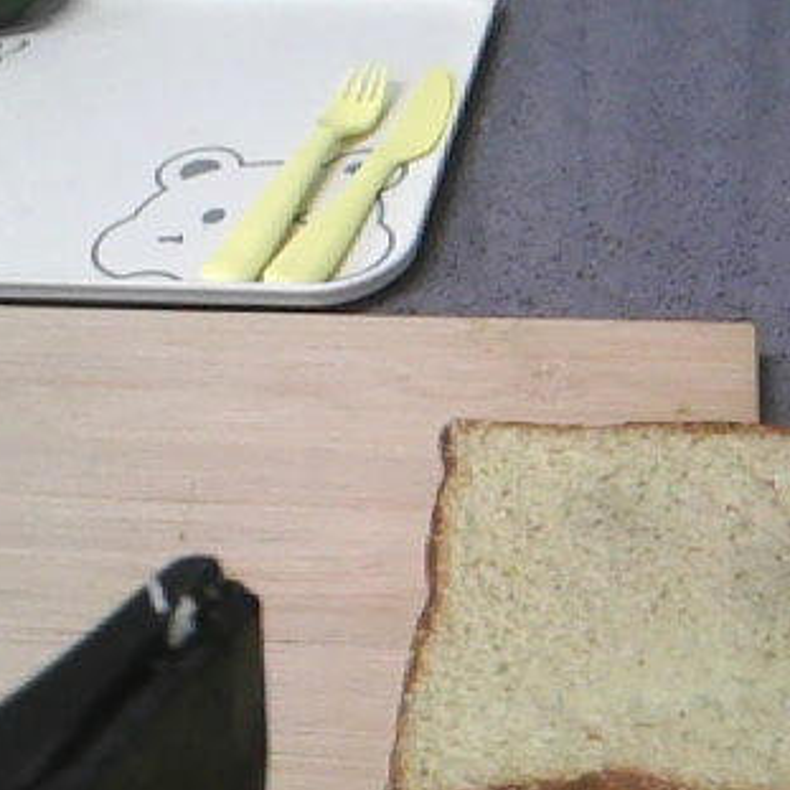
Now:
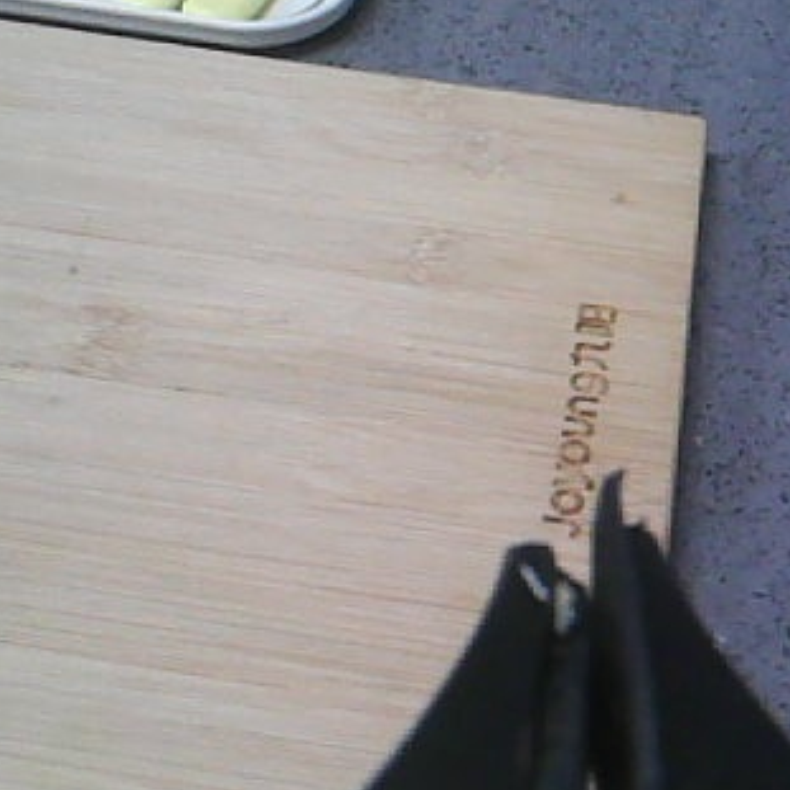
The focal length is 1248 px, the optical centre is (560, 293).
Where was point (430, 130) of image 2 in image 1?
[498, 366]
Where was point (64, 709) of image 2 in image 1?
out of view
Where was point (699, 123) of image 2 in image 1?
[749, 328]
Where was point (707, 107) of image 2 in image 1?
[755, 312]
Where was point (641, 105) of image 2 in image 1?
[693, 317]
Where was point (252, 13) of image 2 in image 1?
[326, 275]
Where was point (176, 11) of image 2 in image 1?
[257, 281]
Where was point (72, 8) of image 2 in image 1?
[164, 290]
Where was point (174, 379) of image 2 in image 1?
[279, 632]
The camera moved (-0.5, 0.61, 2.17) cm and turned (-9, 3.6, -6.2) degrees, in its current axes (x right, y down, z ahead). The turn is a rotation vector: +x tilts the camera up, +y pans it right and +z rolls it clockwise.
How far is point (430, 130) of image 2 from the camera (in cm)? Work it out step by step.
In image 1: (498, 366)
Lens distortion: small
Without the rotation = (498, 366) rotated by (9, -3.6, 6.2) degrees = (422, 158)
Disparity in y = 158 − 130 = 28 px
Pixels from centre = 158 − 293 = -135 px
Depth = (focal length × move down − pixels from centre × move ahead) ÷ disparity = (1248 × 0.61 − (-135) × 2.17) ÷ 28 = (761.28 − (-292.95)) ÷ 28 = 1054.23 ÷ 28 = 37.7 cm
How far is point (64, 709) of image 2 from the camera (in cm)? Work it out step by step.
In image 1: out of view, so can't triangulate
Estimated depth ≈ 24.5 cm
